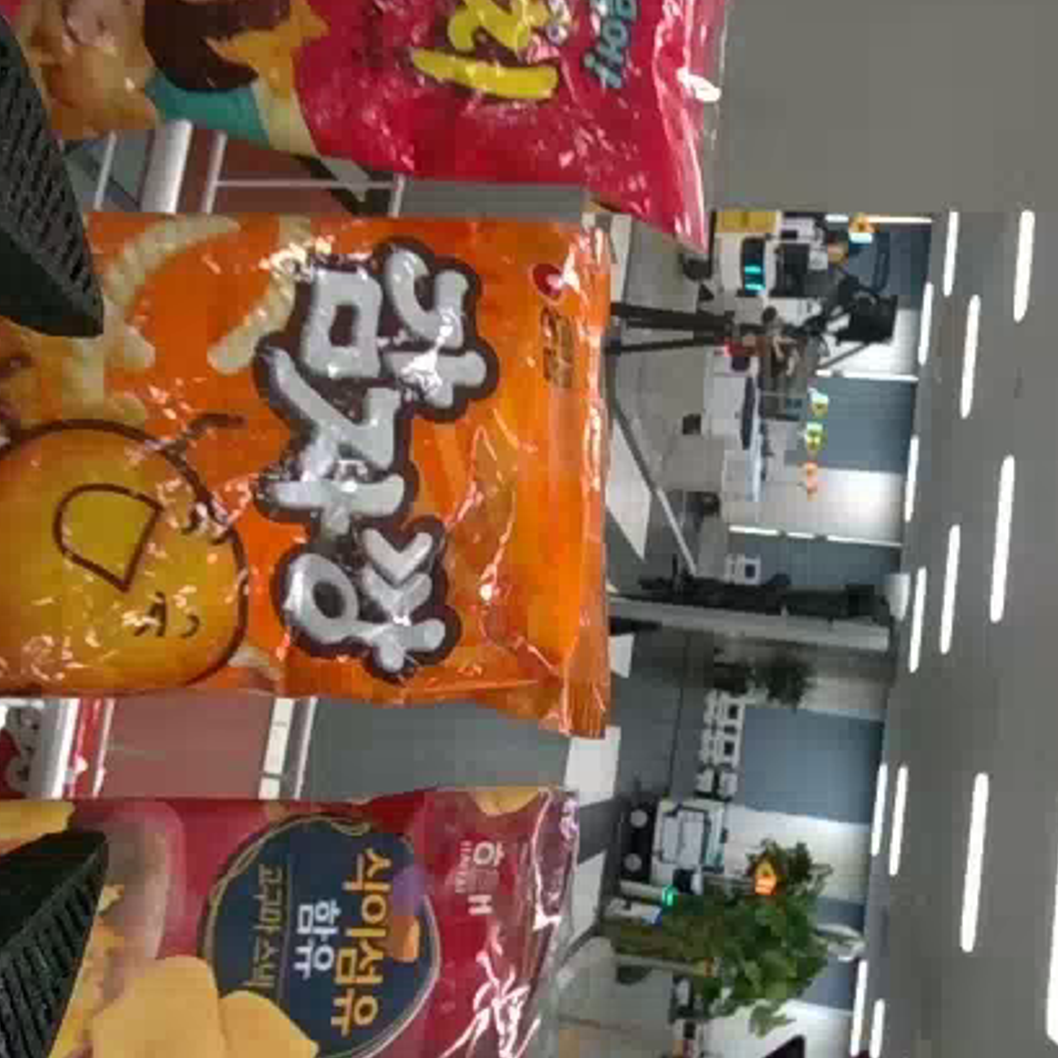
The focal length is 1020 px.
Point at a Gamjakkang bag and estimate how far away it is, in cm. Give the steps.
Location: (226, 482)
Endpoints: (199, 215), (202, 680)
Span in the image = √((202 − 199)² + (680 − 215)²) = 465 px
Physical span ≈ 12.7 cm
Distance = focal length × physical span ÷ span in the image = 1020 × 12.7 ÷ 465 = 27.9 cm
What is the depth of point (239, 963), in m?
0.264
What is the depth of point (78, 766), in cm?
37.1
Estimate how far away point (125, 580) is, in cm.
26.4
